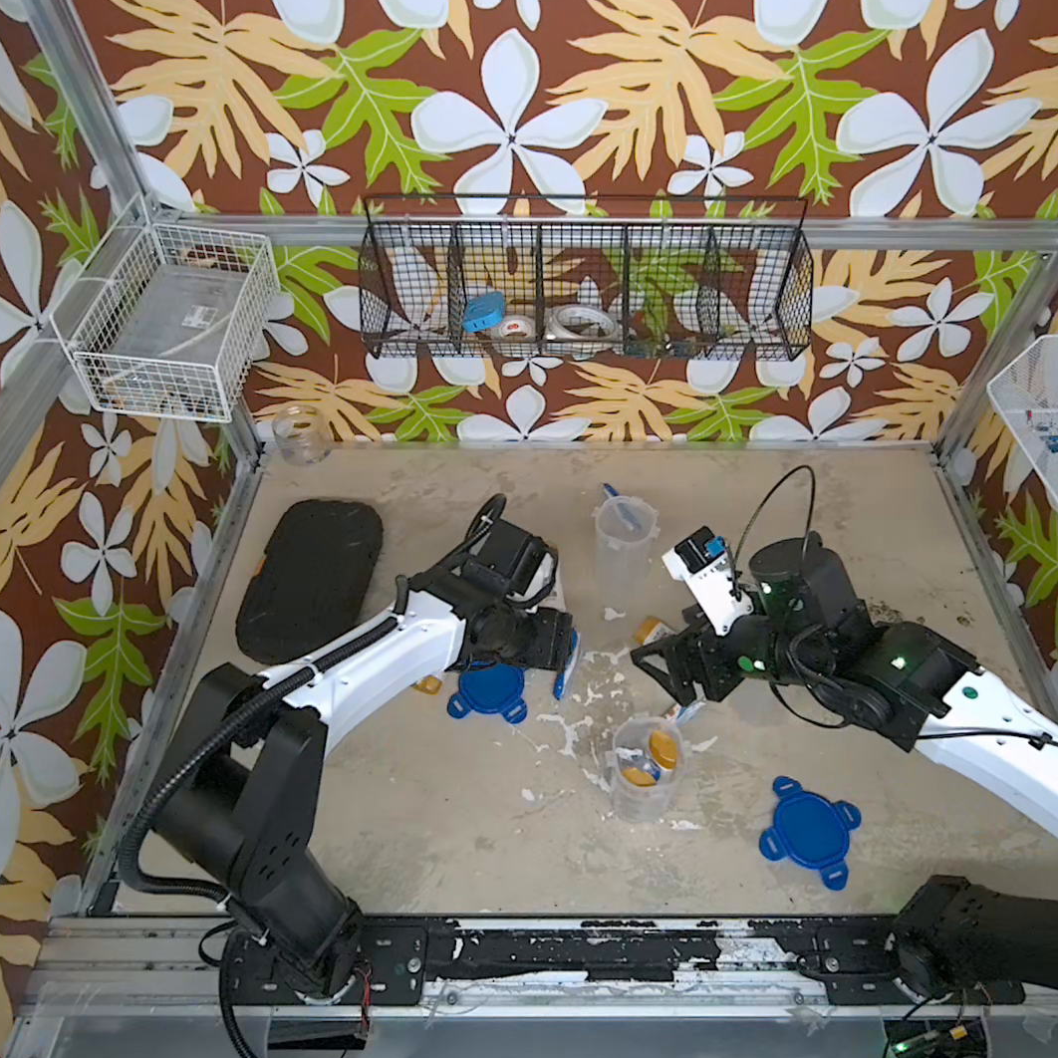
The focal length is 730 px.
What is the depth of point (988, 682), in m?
0.51
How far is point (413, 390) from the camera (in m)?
1.19
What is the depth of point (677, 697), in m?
0.66
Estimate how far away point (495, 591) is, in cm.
70.3
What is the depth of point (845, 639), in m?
0.57
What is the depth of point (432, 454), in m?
1.23
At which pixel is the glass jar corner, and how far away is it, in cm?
(304, 433), 124.7 cm
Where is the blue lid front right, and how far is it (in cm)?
(812, 830), 84.0 cm
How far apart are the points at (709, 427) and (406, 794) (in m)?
0.76
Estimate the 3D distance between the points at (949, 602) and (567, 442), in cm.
64.5
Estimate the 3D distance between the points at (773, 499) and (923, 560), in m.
0.58
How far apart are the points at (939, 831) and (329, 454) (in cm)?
103.0
